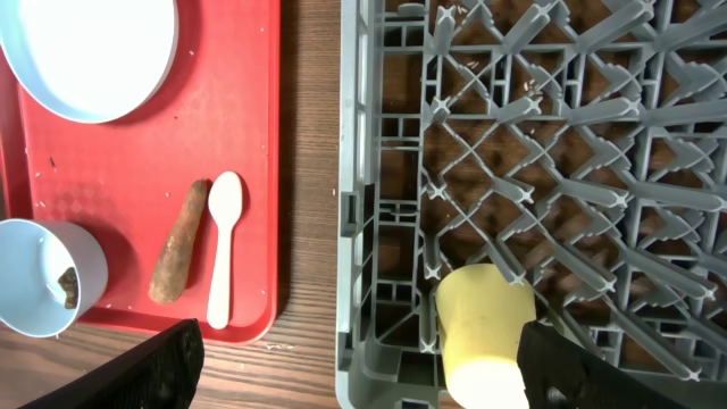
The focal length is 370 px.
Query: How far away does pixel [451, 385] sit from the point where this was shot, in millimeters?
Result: 238 mm
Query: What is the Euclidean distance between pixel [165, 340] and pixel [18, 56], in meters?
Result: 0.444 m
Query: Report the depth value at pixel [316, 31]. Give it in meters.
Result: 0.315 m
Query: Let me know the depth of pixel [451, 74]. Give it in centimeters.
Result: 29.4 cm
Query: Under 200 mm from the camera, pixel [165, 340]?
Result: yes
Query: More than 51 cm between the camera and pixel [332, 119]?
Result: no
